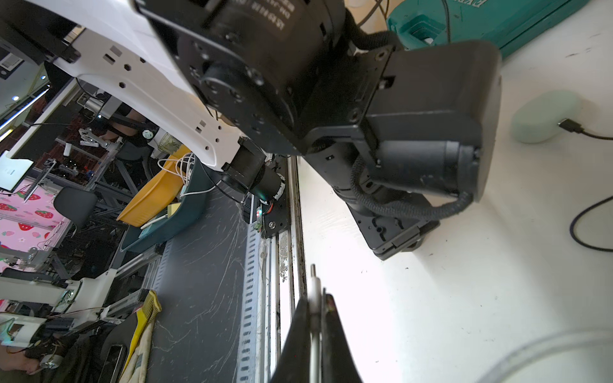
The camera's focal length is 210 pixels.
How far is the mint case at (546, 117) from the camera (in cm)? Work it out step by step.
Real span ≈ 5.4 cm
Edges: (535, 97), (556, 136)
Span in pixels = √((556 - 535)² + (136 - 97)²) = 44 px
Depth = focal length · real span / span in pixels = 210 · 5.4 / 44 = 25.8 cm
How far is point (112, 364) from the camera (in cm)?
48.0
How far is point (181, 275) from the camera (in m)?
0.542
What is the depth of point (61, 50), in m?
0.207
